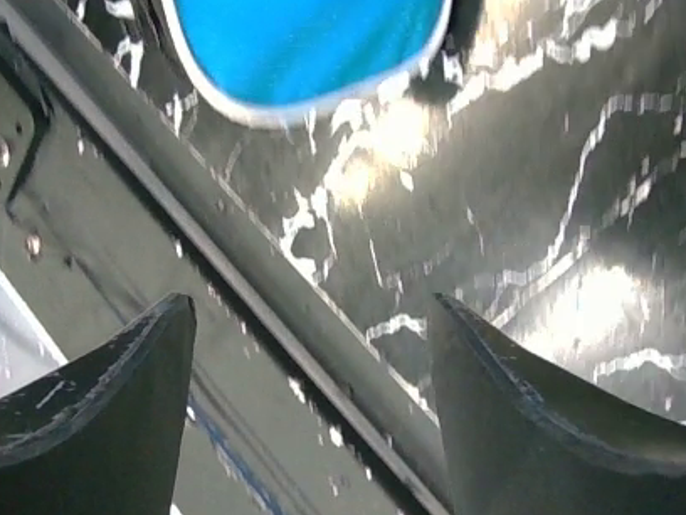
Prompt: Along the viewing direction, how far away is the spot at x=180, y=359? Answer in a sentence.
Response: The depth is 13.3 centimetres.

Prompt: Is the spot at x=602, y=448 more in the foreground than the spot at x=401, y=189? Write 1 for yes and 0 for no.
Response: 1

Prompt: Which is nearer to the camera, would you say: the spot at x=4, y=177 or the spot at x=364, y=221? Tell me briefly.
Response: The spot at x=364, y=221.

Prompt: Give the depth of the spot at x=182, y=238 relative to the camera. Tell me briefly.
Response: Roughly 31.5 centimetres from the viewpoint.

Prompt: Give the 3D distance separating the spot at x=364, y=221 and the spot at x=182, y=238. Tell me briefly.
Response: Roughly 10.2 centimetres in a straight line.

Prompt: From the camera's point of view, is the spot at x=237, y=497 more than 20 centimetres away? Write 1 for yes and 0 for no.
Response: 1

